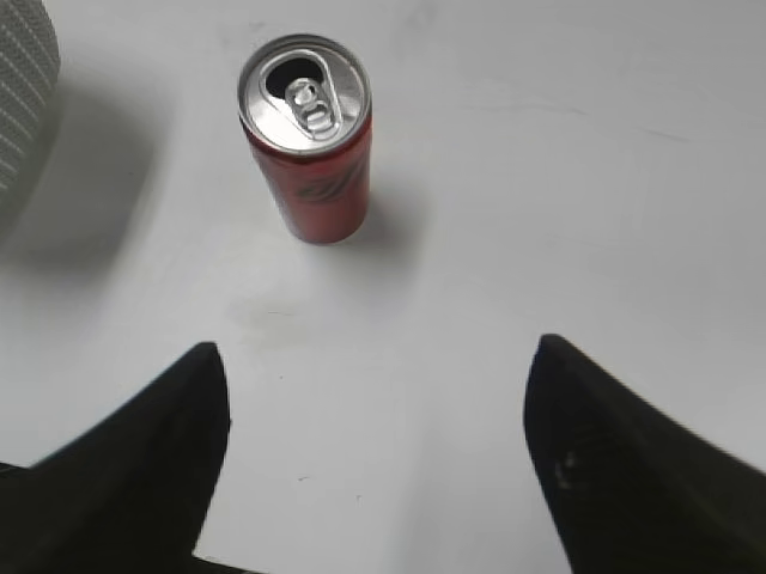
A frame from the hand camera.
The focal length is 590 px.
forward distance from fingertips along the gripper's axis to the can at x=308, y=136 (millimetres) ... 137
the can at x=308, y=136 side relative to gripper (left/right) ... left
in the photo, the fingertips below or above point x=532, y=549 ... above
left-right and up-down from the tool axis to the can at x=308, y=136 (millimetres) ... left by 26; up by 23
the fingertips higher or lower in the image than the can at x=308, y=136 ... lower
